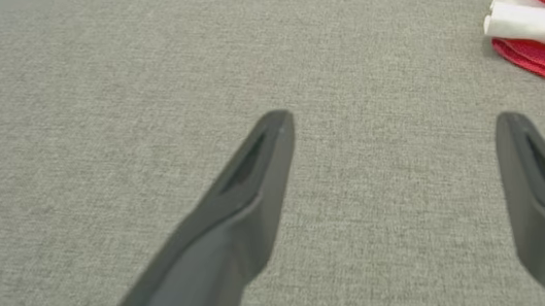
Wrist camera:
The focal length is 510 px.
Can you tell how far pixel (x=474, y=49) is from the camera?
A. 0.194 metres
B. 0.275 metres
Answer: B
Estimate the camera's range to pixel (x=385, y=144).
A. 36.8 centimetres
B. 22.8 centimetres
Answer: B
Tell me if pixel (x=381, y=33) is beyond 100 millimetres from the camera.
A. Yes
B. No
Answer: A
